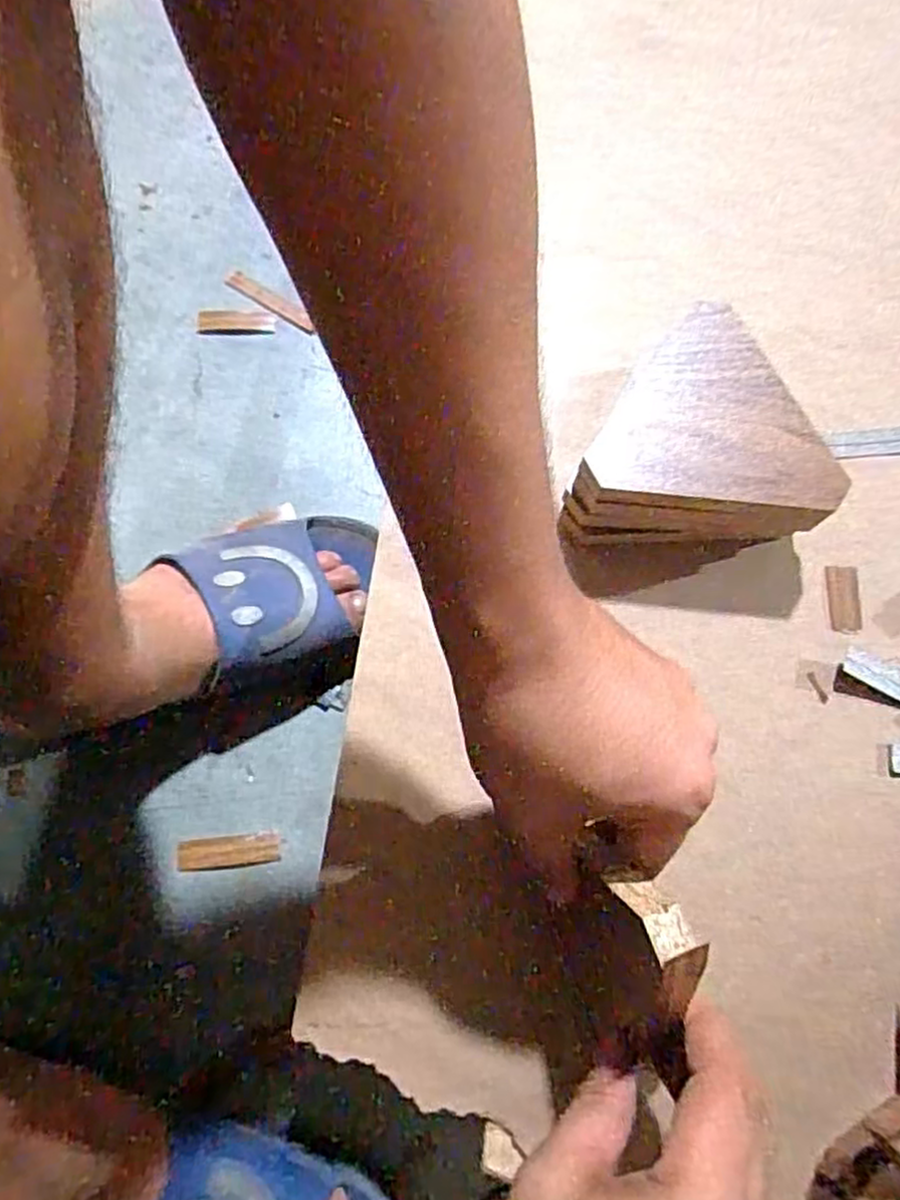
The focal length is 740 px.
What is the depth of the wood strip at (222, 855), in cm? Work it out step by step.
Endpoints: (175, 858), (282, 847)
Actual size ≈ 7.1 cm
Size in pixels = √((282 - 175)² + (858 - 847)²) = 108 px
Depth = focal length × actual size / size in pixels = 740 × 7.1 / 108 = 48.6 cm
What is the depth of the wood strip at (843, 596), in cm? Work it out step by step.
Endpoints: (840, 567), (847, 633)
Actual size ≈ 4.0 cm
Size in pixels = √((847 - 840)² + (633 - 567)²) = 66 px
Depth = focal length × actual size / size in pixels = 740 × 4.0 / 66 = 44.8 cm
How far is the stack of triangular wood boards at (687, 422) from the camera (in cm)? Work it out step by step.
Endpoints: (565, 492), (848, 490)
Actual size ≈ 16.9 cm
Size in pixels = √((848 - 565)² + (492 - 490)²) = 283 px
Depth = focal length × actual size / size in pixels = 740 × 16.9 / 283 = 44.2 cm
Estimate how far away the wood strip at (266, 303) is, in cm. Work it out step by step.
Endpoints: (226, 278), (314, 329)
Actual size ≈ 8.7 cm
Size in pixels = √((314 - 226)² + (329 - 278)²) = 102 px
Depth = focal length × actual size / size in pixels = 740 × 8.7 / 102 = 63.1 cm
